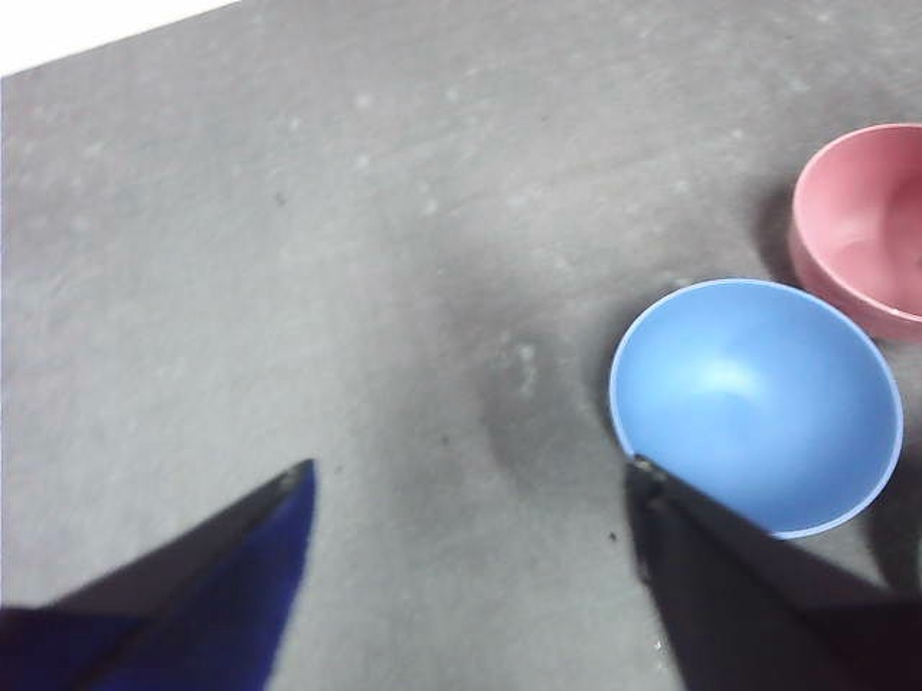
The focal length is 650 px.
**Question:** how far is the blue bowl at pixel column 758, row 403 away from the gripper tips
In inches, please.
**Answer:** Close to 13.3 in.

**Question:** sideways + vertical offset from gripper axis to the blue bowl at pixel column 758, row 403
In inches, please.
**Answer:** The gripper should go 7.2 in to the right and 4.3 in down.

